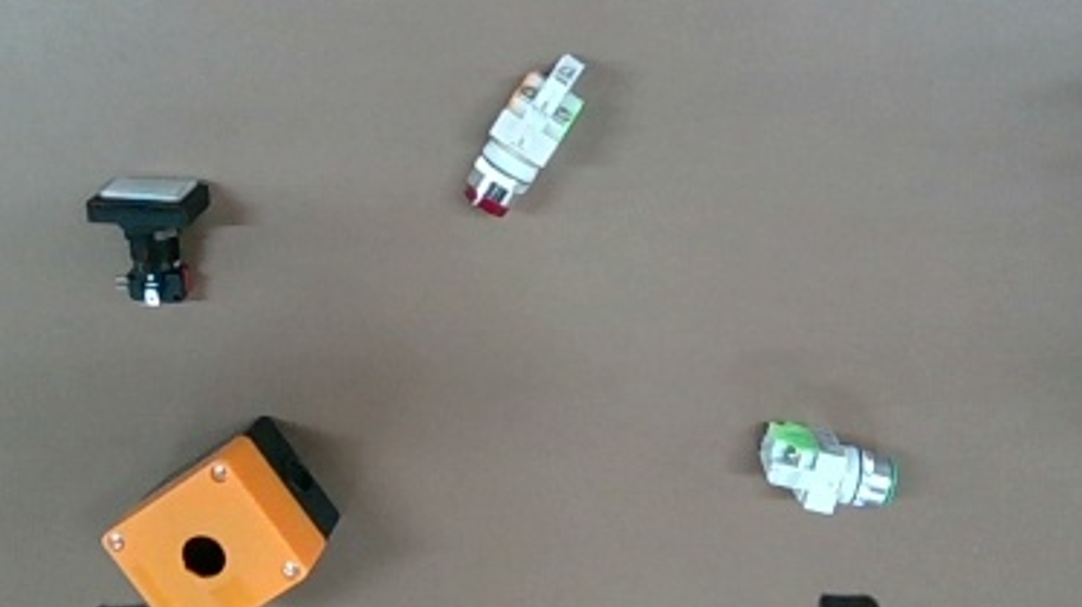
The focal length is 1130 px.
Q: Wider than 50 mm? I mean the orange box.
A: yep
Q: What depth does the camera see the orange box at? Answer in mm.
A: 531 mm
